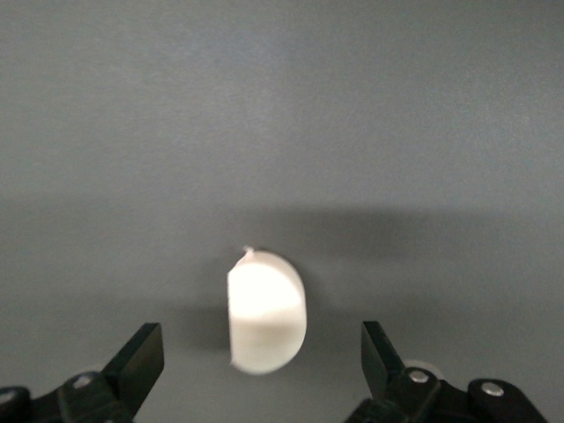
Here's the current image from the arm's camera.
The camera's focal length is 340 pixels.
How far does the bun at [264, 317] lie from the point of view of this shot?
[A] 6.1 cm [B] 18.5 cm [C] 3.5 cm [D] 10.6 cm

[B]

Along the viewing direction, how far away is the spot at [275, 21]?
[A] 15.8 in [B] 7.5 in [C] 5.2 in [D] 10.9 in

[B]

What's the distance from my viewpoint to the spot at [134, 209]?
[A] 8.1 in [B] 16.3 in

[A]

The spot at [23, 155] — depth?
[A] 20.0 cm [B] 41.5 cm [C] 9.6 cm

[A]

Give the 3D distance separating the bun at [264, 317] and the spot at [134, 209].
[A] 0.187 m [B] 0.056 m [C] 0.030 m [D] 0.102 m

[D]

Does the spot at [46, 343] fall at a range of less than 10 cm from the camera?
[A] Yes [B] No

[B]

